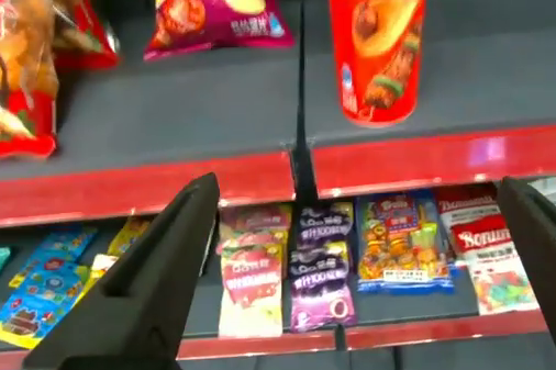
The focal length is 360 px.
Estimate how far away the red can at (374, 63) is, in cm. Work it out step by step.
Physical size ≈ 5.9 cm
Endpoints: (336, 63), (419, 63)
Size in pixels = 419 − 336 = 83 px
Depth = focal length × physical size ÷ size in pixels = 360 × 5.9 ÷ 83 = 25.6 cm
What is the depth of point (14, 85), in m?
0.314
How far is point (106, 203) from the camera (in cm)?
30.2
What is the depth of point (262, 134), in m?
0.295
